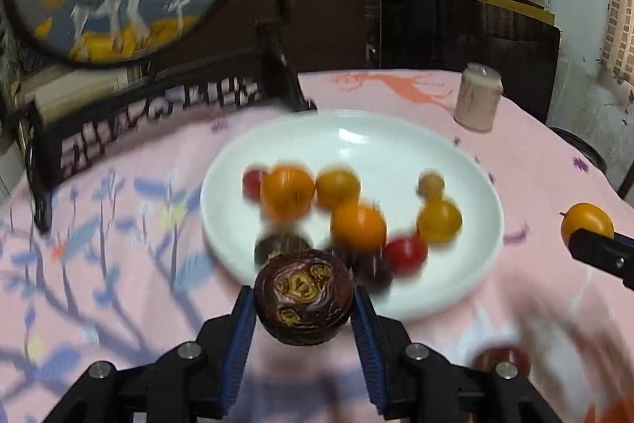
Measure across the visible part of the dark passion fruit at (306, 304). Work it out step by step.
Actual size ≈ 3.8 cm
Edges: (295, 251), (315, 345)
Apparent size = √((315 − 295)² + (345 − 251)²) = 96 px
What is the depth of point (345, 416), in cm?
14.7
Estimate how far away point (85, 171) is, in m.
0.328
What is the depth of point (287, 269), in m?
0.117
